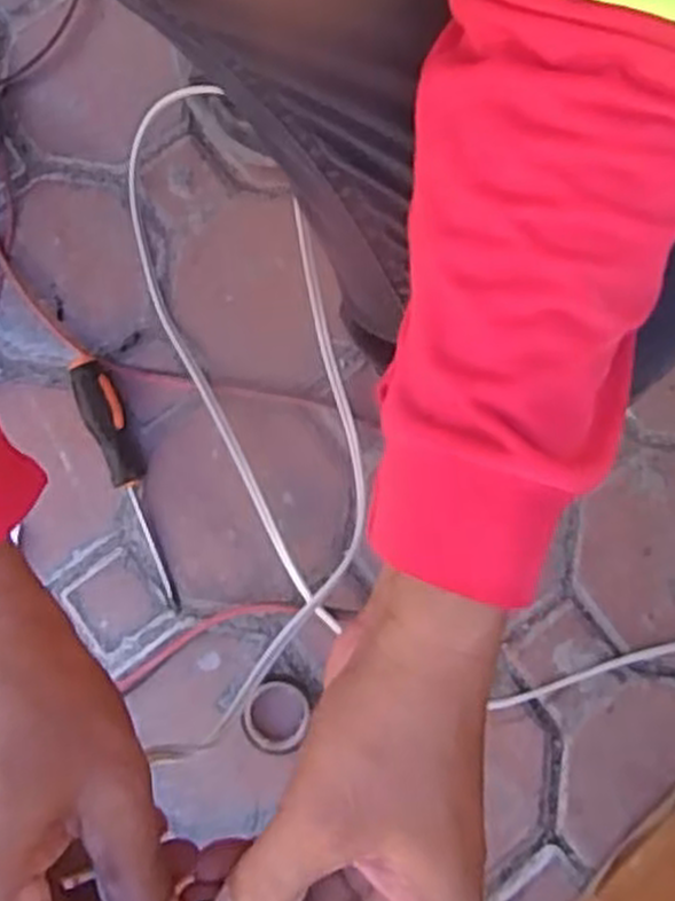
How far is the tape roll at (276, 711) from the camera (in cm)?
62.0
